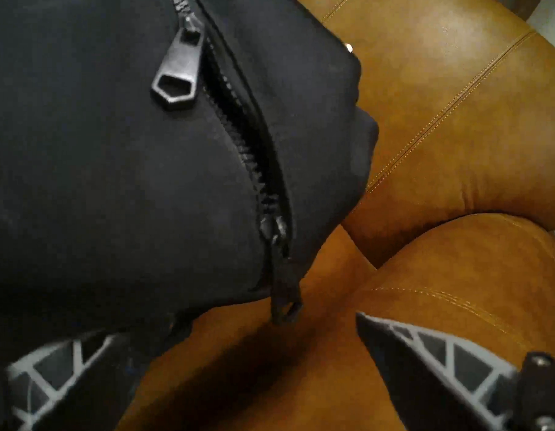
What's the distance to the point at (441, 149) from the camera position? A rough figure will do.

46 centimetres

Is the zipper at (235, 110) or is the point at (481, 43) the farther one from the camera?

the point at (481, 43)

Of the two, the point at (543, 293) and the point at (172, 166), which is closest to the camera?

the point at (172, 166)

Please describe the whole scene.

A black bag with a partly open zipper fills the upper left of the view, with two zipper pulls showing. It is over a padded brown seat that looks like leather. Two gripper fingers with pale, web-like ribs reach in from the bottom corners.

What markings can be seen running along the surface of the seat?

Lines of pale stitching run along its seams.

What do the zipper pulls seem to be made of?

Dark metal

